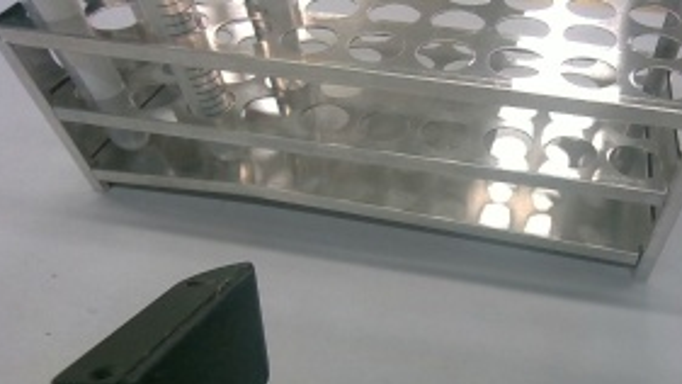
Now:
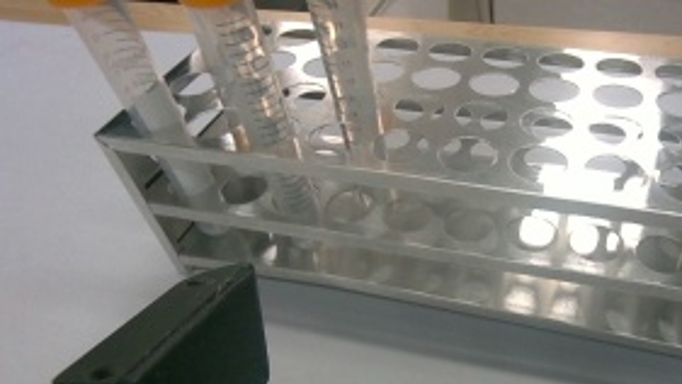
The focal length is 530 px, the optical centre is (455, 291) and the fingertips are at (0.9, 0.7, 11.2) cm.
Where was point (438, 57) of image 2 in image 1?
out of view
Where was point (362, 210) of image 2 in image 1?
[281, 110]
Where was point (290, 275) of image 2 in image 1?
[212, 188]
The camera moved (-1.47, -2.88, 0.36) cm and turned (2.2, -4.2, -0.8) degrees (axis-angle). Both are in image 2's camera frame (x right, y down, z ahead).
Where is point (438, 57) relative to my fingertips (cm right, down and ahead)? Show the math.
In image 1: out of view, so can't triangulate
Depth ≈ 21.9 cm
Right of the camera = (x − centre x) × depth / focal length = (438 − 455) × 21.9 / 530 = -0.7 cm
Down from the camera = (y − centre y) × depth / focal length = (57 − 291) × 21.9 / 530 = -9.7 cm
Offset = (right, down, depth) − fingertips = (-0.7, -9.7, 21.9) − (0.9, 0.7, 11.2) = (-1.6, -10.4, 10.7) cm
Is that point where the fingertips would close? no
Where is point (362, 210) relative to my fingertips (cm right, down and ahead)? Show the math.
In image 1: (281, 110)
Lens distortion: small
Without the rotation = (281, 110) rotated by (-2.2, 4.2, 0.8) degrees = (327, 134)
Parallax in y = 134 − 210 = -76 px
Pixels from centre = 134 − 291 = -157 px
Depth = (focal length × move down − pixels from centre × move ahead) / parallax = (530 × (-2.88) − (-157) × 0.36) / (-76) = (-1526.4 − (-56.52)) / (-76) = -1469.88 / (-76) = 19.3 cm
Right of the camera = (x − centre x) × depth / focal length = (362 − 455) × 19.3 / 530 = -3.4 cm
Down from the camera = (y − centre y) × depth / focal length = (210 − 291) × 19.3 / 530 = -2.9 cm
Offset = (right, down, depth) − fingertips = (-3.4, -2.9, 19.3) − (0.9, 0.7, 11.2) = (-4.3, -3.6, 8.1) cm
Is that point where the fingertips would close? no
